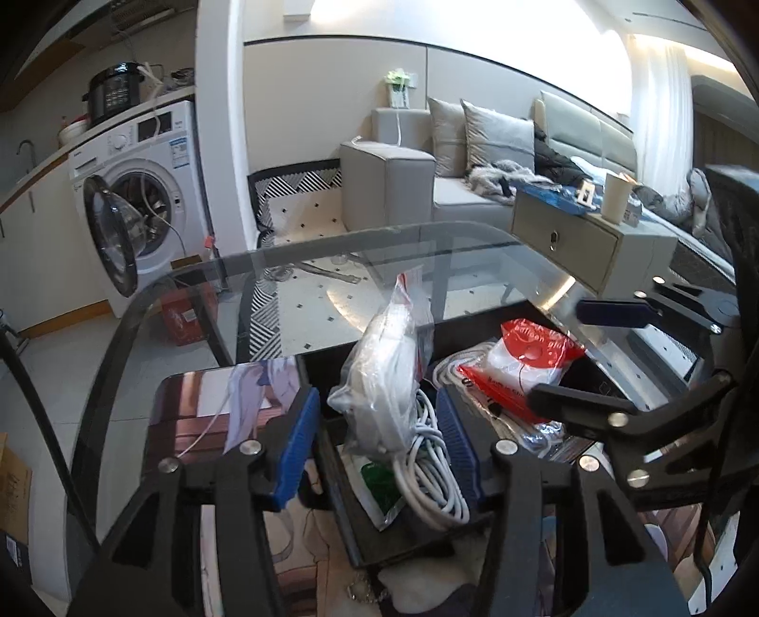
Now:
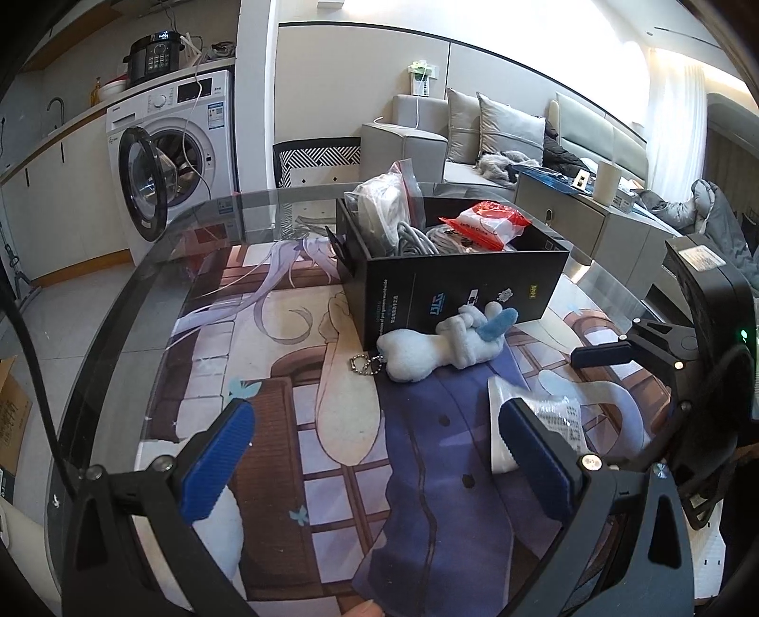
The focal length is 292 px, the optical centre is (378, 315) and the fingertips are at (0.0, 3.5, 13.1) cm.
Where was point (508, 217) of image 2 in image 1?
[556, 360]
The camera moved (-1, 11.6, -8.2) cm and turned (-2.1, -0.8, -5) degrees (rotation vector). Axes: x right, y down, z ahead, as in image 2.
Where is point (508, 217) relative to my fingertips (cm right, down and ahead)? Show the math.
In image 1: (556, 360)
Lens distortion: too large to triangulate
Depth ≈ 22.9 cm
Right of the camera ≈ 11.5 cm
Down from the camera ≈ -8.7 cm
Offset = (right, down, depth) − fingertips = (11.5, -8.7, 22.9) − (0.0, 3.5, 13.1) = (11.5, -12.2, 9.8) cm
Is that point where the fingertips would close? no
